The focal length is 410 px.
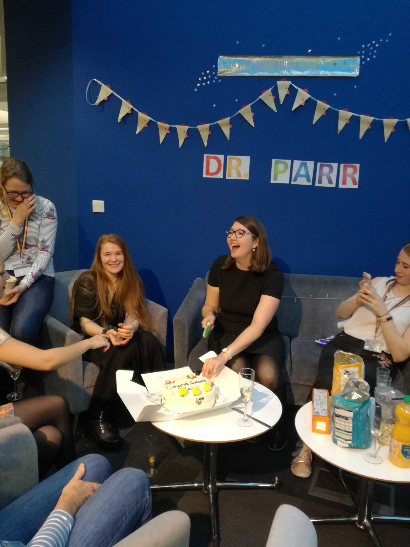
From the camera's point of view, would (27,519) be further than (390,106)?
No

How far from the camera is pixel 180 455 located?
232 centimetres

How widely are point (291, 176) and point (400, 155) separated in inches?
31.3

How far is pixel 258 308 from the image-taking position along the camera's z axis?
242cm

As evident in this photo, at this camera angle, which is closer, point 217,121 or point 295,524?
point 295,524

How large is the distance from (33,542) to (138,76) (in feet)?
10.5

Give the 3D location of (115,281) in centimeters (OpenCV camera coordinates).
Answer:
(-59, 5, 273)

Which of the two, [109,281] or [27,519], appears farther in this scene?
[109,281]

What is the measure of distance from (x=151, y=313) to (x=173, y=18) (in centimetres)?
227

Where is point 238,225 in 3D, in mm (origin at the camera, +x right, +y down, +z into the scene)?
(206, -289, 2486)

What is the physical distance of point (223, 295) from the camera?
2.62m

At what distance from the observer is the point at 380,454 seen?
155 centimetres

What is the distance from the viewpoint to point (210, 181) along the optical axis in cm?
332

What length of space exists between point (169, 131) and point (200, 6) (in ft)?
3.06

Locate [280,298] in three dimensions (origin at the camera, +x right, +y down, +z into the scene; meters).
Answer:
(0.53, 0.18, 2.88)

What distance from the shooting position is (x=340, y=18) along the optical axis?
2.91m

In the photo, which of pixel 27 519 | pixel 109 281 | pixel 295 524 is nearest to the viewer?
pixel 295 524

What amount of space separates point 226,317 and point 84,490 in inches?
59.2

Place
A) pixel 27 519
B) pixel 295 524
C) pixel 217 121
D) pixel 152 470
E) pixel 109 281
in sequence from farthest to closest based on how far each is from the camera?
pixel 217 121 → pixel 109 281 → pixel 152 470 → pixel 27 519 → pixel 295 524

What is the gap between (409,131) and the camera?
9.68 ft

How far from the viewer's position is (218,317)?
271 centimetres

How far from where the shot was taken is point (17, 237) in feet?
8.98

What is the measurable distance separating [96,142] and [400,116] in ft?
7.82
